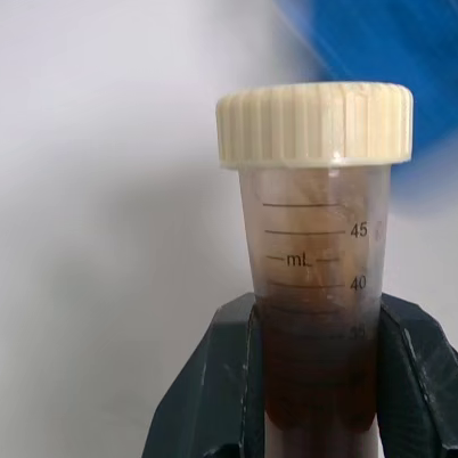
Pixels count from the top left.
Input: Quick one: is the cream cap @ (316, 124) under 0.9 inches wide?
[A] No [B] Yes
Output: B
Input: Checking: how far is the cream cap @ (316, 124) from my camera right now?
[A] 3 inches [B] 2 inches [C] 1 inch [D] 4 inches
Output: A
